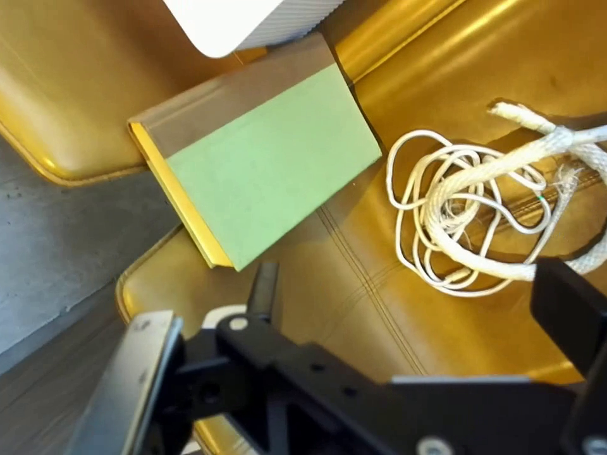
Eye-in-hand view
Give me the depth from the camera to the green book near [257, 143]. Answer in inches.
16
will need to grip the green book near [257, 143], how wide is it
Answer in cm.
15
